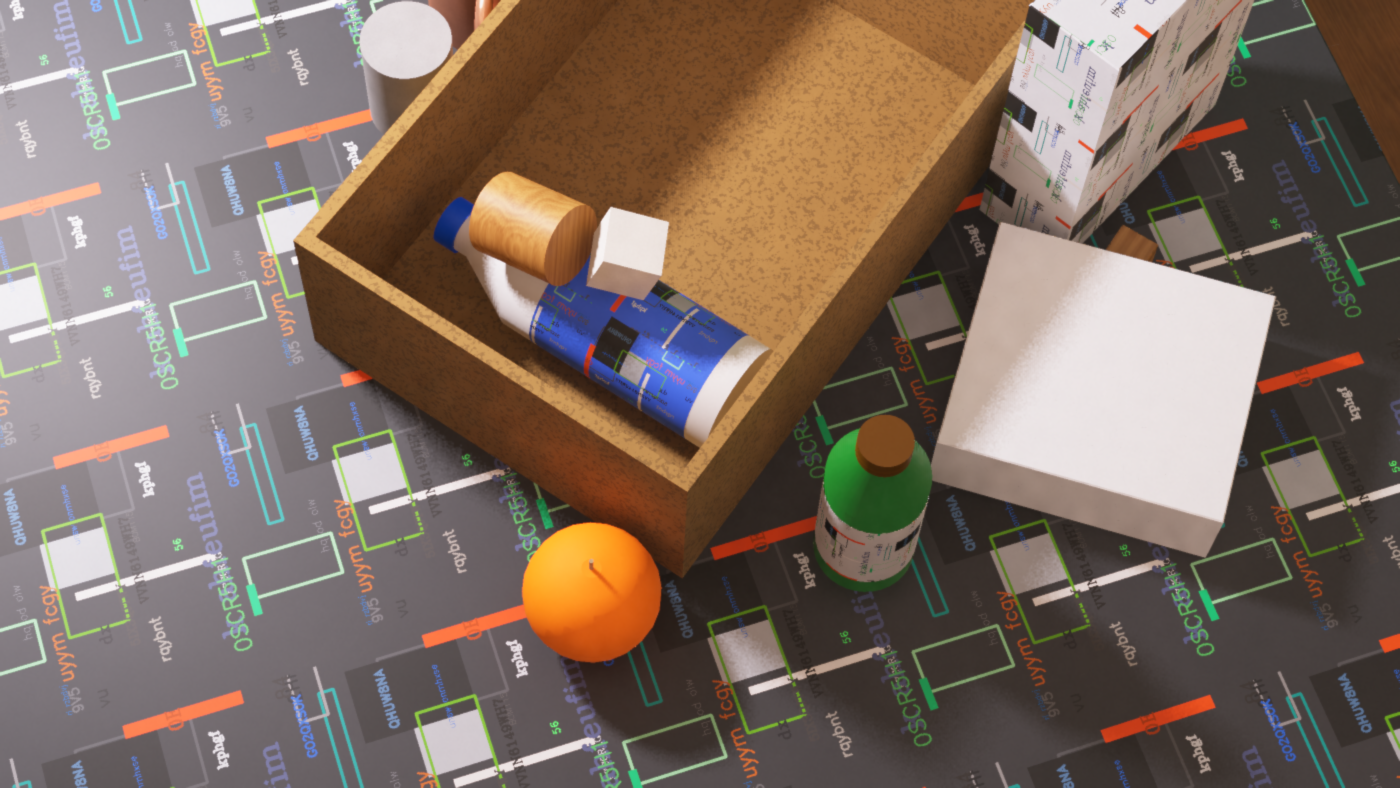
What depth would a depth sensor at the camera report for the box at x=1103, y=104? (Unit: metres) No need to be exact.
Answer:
1.4
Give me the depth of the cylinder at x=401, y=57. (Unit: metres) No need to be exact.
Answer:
1.6
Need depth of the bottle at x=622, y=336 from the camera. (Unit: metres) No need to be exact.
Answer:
1.5
